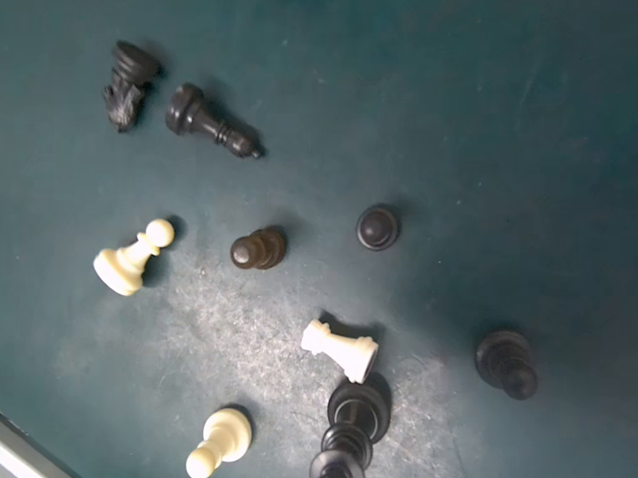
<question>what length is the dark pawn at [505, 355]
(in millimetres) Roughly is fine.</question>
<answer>26 mm</answer>
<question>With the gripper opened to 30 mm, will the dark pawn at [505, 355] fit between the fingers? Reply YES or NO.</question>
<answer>YES</answer>
